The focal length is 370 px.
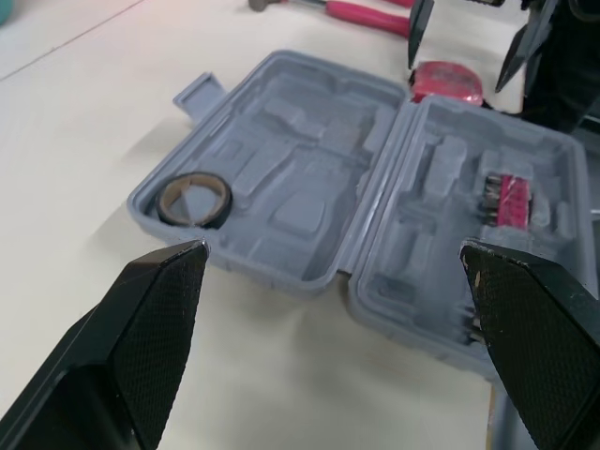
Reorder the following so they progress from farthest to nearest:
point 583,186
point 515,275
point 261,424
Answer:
point 583,186, point 261,424, point 515,275

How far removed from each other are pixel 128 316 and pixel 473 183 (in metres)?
0.24

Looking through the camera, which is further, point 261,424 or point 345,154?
point 345,154

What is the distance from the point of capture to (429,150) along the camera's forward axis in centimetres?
25.9

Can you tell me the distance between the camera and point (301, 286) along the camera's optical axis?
179 millimetres

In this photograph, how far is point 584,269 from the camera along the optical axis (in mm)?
201

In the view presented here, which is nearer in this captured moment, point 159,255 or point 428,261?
point 159,255

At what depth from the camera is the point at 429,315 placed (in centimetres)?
18.7

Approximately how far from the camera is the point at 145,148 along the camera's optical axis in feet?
0.86

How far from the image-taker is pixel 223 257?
0.620 feet

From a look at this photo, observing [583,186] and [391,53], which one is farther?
[391,53]

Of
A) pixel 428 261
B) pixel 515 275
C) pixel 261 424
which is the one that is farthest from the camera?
pixel 428 261

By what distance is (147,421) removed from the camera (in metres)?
0.06

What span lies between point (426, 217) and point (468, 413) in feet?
0.35

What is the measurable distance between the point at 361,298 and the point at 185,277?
0.356 feet

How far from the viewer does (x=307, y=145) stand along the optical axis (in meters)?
0.26

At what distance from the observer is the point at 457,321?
0.19 meters

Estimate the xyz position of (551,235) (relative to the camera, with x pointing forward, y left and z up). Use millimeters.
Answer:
(220, -152, -7)

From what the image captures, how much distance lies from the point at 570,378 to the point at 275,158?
0.687 feet

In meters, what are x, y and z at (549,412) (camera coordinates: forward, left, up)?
(0.065, -0.044, -0.034)

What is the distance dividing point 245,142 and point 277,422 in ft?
0.58

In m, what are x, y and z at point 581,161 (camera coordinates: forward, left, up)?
(0.258, -0.200, 0.045)

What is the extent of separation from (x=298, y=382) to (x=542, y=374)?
120 mm
